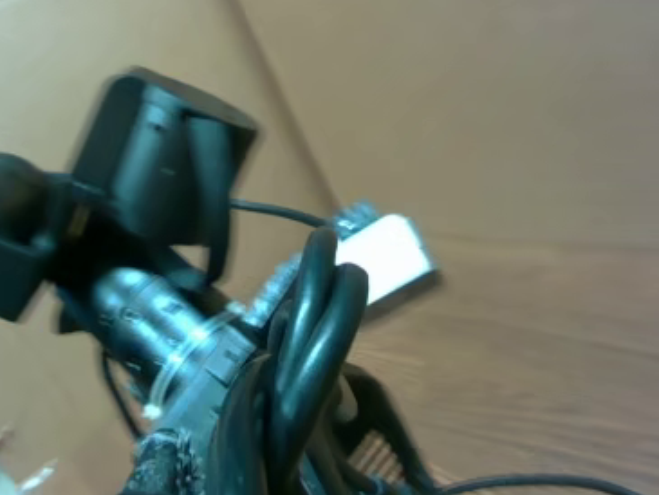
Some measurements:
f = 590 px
Given the spot at (x=233, y=364) and the spot at (x=482, y=492), return the one farther from the camera. Answer in a sentence.
Between the spot at (x=482, y=492) and the spot at (x=233, y=364), the one that lies farther from the camera is the spot at (x=482, y=492).

Can you tell how far the spot at (x=430, y=286) is from the camera (centimeters)? Answer in a sentence.
Along the camera's viewing axis, the spot at (x=430, y=286) is 23.1 cm out.

Depth estimate for the spot at (x=576, y=233), please. Report lengths in centimeters. Answer in a sentence.
Along the camera's viewing axis, the spot at (x=576, y=233) is 81.3 cm out.

Which is farther out, the spot at (x=468, y=219) or the spot at (x=594, y=28)? Answer in a sentence.
In this photo, of the spot at (x=468, y=219) and the spot at (x=594, y=28), the more distant one is the spot at (x=468, y=219).

How far away from the viewer does the spot at (x=506, y=354) sit (centimeters)? Answer in a sentence.
The spot at (x=506, y=354) appears at a camera distance of 69.9 cm.

